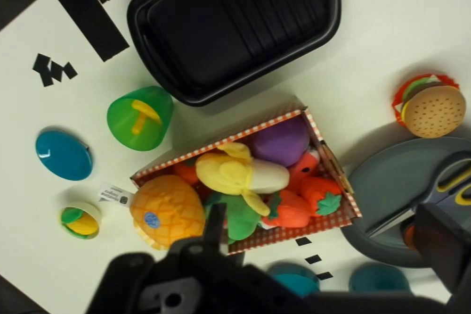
[request] Should the camera swing left or right to bring the green cup toward the centre of the view?
[reply] left
[request] Suppose a robot must pull the blue lid, not push it, so it lines up with the image centre. Which side of the blue lid should the gripper hold, left or right?
[reply] right
